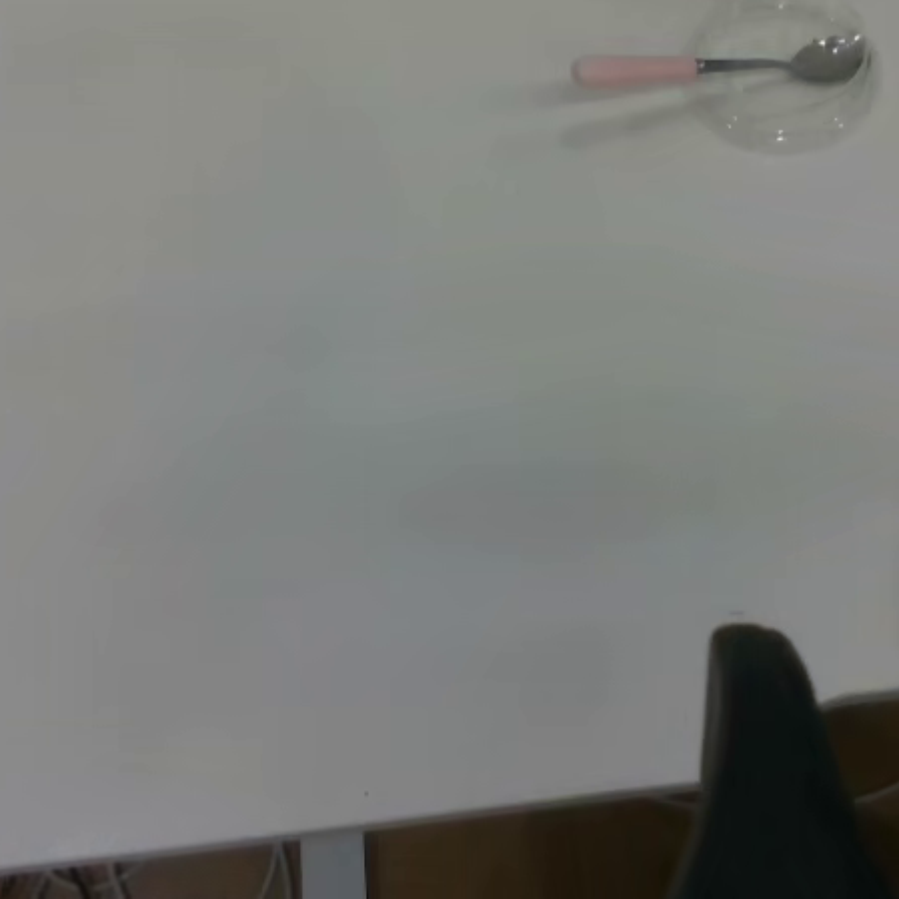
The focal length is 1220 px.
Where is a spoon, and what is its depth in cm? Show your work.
Position in the image: (831, 59)
Endpoints: (573, 64), (863, 58)
Size in the image = sqrt((863 - 573)^2 + (64 - 58)^2) = 290 px
True size ≈ 13.5 cm
Depth = focal length * true size / size in the image = 1220 * 13.5 / 290 = 56.8 cm
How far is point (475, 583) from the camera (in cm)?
48.9
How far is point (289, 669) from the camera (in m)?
0.478
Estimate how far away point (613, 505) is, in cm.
49.9
